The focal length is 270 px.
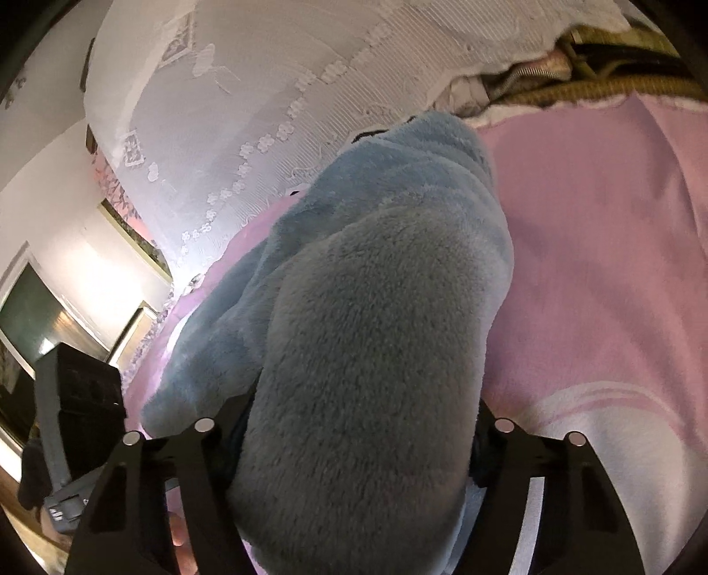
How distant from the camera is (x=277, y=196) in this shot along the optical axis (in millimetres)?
656

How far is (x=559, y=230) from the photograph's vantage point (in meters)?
0.140

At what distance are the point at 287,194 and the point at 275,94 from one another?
0.265 m

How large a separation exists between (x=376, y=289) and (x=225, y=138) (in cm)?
70.2

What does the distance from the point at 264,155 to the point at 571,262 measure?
25.74 inches

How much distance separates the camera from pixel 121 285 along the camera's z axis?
114.5cm

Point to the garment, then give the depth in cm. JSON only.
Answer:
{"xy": [367, 354], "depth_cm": 7.8}

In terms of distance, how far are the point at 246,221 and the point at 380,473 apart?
81.6 cm

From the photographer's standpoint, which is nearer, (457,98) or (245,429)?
(245,429)

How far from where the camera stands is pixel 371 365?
0.252 ft

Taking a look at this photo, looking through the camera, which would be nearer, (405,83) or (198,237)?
(405,83)

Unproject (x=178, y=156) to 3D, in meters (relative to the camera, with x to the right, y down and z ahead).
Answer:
(-0.530, -0.436, 0.604)

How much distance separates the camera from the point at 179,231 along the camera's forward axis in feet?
2.552

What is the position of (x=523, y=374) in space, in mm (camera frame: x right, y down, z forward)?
(80, 34, 110)

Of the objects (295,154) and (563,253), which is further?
(295,154)

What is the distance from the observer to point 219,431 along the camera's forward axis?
7.7 cm

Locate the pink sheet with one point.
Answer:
(598, 266)

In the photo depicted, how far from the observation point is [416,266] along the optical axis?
3.54 inches

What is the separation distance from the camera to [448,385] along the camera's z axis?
0.249 feet
